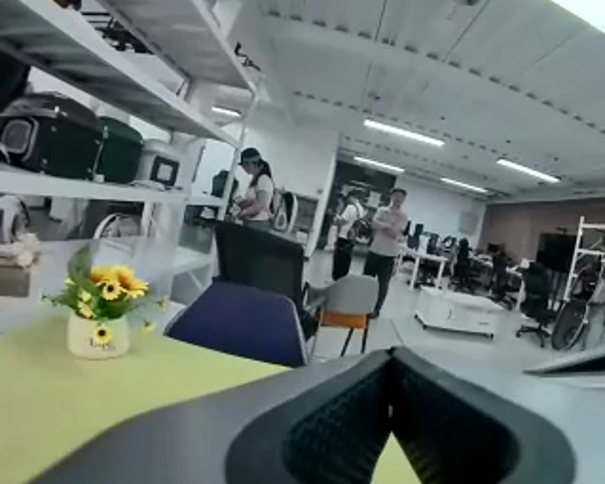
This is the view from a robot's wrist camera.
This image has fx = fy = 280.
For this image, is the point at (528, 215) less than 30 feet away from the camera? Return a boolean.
True

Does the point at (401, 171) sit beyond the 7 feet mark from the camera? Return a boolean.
True

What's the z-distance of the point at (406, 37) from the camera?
Around 7.4 feet.

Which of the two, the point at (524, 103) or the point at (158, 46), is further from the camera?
The point at (524, 103) is deeper.

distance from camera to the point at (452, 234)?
Roughly 15.7 feet from the viewpoint.

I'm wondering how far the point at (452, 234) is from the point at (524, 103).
My estimate is 9.4 feet.

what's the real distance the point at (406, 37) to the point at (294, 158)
10.9 feet or so.

